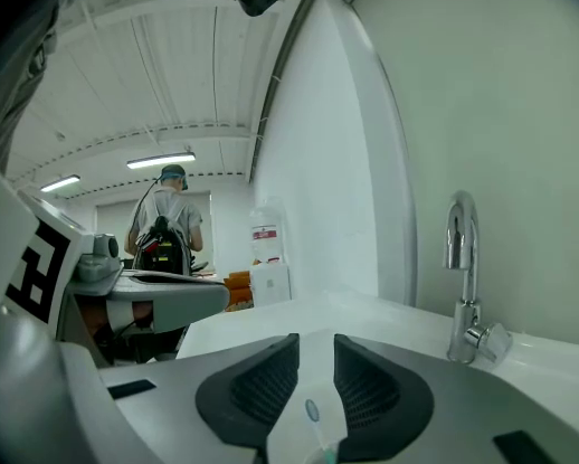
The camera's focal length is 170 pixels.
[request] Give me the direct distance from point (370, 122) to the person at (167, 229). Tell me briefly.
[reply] About 1.075 m, straight-line.
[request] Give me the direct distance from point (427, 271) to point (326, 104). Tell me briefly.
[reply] About 0.761 m, straight-line.
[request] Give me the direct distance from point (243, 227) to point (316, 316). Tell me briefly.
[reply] About 4.167 m, straight-line.
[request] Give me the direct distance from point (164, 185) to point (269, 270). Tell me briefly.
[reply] About 1.020 m, straight-line.
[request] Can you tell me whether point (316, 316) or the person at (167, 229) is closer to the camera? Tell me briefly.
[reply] Point (316, 316) is nearer the lens.
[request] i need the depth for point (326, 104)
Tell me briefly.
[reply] The camera is 0.646 m from point (326, 104).
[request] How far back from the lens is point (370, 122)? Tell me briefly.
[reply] About 0.455 m.
